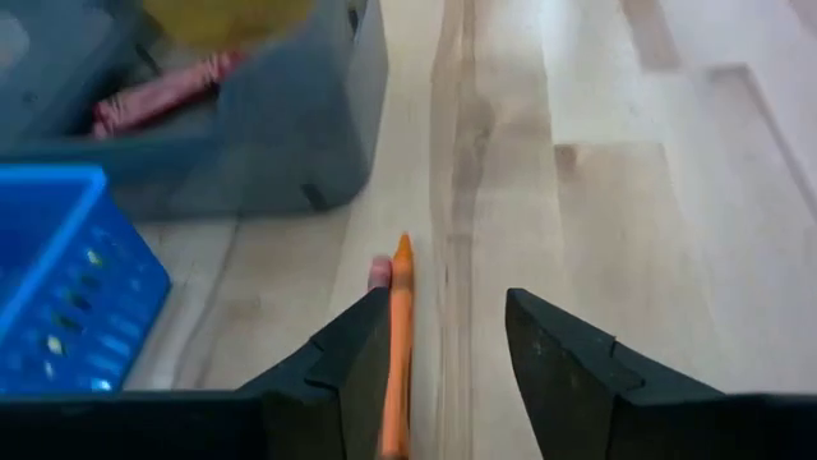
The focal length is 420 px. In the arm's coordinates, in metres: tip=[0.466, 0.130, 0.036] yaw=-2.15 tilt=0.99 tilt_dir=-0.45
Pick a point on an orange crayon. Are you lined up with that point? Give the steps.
Orange crayon: pixel (396, 440)
Spot straight below the gripper: (464, 355)
Error right in the image ≈ -0.021 m
Error up in the image ≈ -0.026 m
Image right, in the arm's axes = (cos(yaw), sin(yaw)) = (cos(-2.15), sin(-2.15)) = (-0.547, -0.837)
Image up, in the arm's axes = (-sin(yaw), cos(yaw)) = (0.837, -0.547)
Move = error right · image right + error up · image up = -0.021 · (-0.547, -0.837) + (-0.026) · (0.837, -0.547) = (-0.010, 0.032) m
Goal = tip + move = (0.466, 0.130) + (-0.010, 0.032) = (0.456, 0.162) m
Distance to move = √((-0.010)² + 0.032²) = 0.034 m
Lined up (within 0.02 m)? 0.034 ≥ 0.02, so no
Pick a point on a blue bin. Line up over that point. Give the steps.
Blue bin: pixel (83, 275)
Spot straight below the gripper: (464, 355)
Error right in the image ≈ -0.117 m
Error up in the image ≈ 0.018 m
Image right, in the arm's axes = (cos(yaw), sin(yaw)) = (cos(-2.15), sin(-2.15)) = (-0.547, -0.837)
Image up, in the arm's axes = (-sin(yaw), cos(yaw)) = (0.837, -0.547)
Move = error right · image right + error up · image up = -0.117 · (-0.547, -0.837) + 0.018 · (0.837, -0.547) = (0.079, 0.088) m
Goal = tip + move = (0.466, 0.130) + (0.079, 0.088) = (0.545, 0.218) m
Distance to move = √(0.079² + 0.088²) = 0.118 m
Lined up before the move (within 0.02 m)? 0.118 ≥ 0.02, so no
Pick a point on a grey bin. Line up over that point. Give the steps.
Grey bin: pixel (268, 155)
Spot straight below the gripper: (464, 355)
Error right in the image ≈ -0.063 m
Error up in the image ≈ 0.064 m
Image right, in the arm's axes = (cos(yaw), sin(yaw)) = (cos(-2.15), sin(-2.15)) = (-0.547, -0.837)
Image up, in the arm's axes = (-sin(yaw), cos(yaw)) = (0.837, -0.547)
Move = error right · image right + error up · image up = -0.063 · (-0.547, -0.837) + 0.064 · (0.837, -0.547) = (0.088, 0.018) m
Goal = tip + move = (0.466, 0.130) + (0.088, 0.018) = (0.554, 0.148) m
Distance to move = √(0.088² + 0.018²) = 0.090 m
Lined up before the move (within 0.02 m)? 0.090 ≥ 0.02, so no
